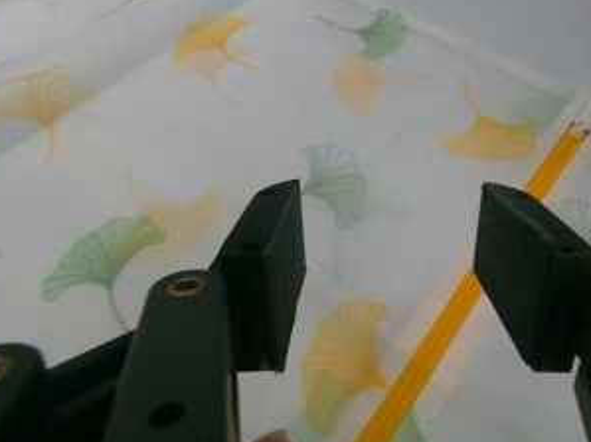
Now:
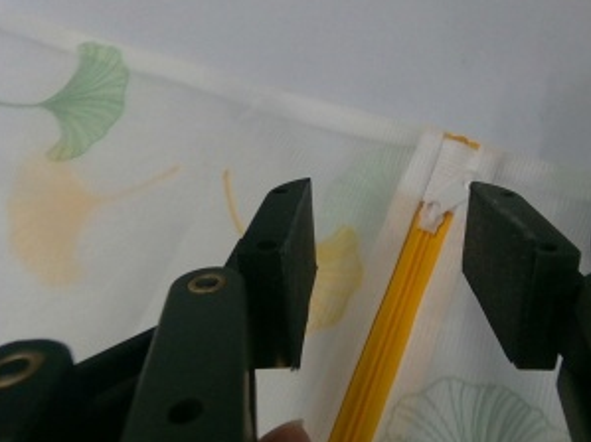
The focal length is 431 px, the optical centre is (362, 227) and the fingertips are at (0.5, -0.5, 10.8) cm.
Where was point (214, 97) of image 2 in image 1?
[456, 50]
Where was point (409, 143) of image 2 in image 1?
[569, 94]
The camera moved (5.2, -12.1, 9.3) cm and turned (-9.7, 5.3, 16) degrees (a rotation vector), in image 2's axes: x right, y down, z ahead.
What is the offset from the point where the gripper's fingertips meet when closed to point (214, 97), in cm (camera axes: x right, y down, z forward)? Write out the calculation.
Match in image 1: (456, 50)
Lens distortion: small
Without the rotation = (456, 50) rotated by (9.7, -5.3, -16) degrees = (355, -55)
Shift in y = -55 - 97 = -152 px
Pixels from centre = -55 - 227 = -282 px
Depth = (focal length * move down - pixels from centre * move ahead) / shift = (431 * (-12.1) - (-282) * 9.3) / (-152) = (-5215.1 - (-2622.6)) / (-152) = -2592.5 / (-152) = 17.1 cm
Right of the camera = (x - centre x) * depth / focal length = (214 - 362) * 17.1 / 431 = -5.9 cm
Down from the camera = (y - centre y) * depth / focal length = (97 - 227) * 17.1 / 431 = -5.2 cm
From the fingertips = (right, down, depth) - fingertips = (-5.9, -5.2, 17.1) - (0.5, -0.5, 10.8) = (-6.4, -4.7, 6.3) cm
Between the fingers? no
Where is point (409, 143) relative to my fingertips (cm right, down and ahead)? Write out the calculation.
Match in image 1: (569, 94)
Lens distortion: small
Without the rotation = (569, 94) rotated by (9.7, -5.3, -16) degrees = (480, -34)
Shift in y = -34 - 143 = -177 px
Pixels from centre = -34 - 227 = -261 px
Depth = (focal length * move down - pixels from centre * move ahead) / shift = (431 * (-12.1) - (-261) * 9.3) / (-177) = (-5215.1 - (-2427.3)) / (-177) = -2787.8 / (-177) = 15.8 cm
Right of the camera = (x - centre x) * depth / focal length = (409 - 362) * 15.8 / 431 = 1.7 cm
Down from the camera = (y - centre y) * depth / focal length = (143 - 227) * 15.8 / 431 = -3.1 cm
From the fingertips = (right, down, depth) - fingertips = (1.7, -3.1, 15.8) - (0.5, -0.5, 10.8) = (1.2, -2.6, 5.0) cm
Between the fingers? no
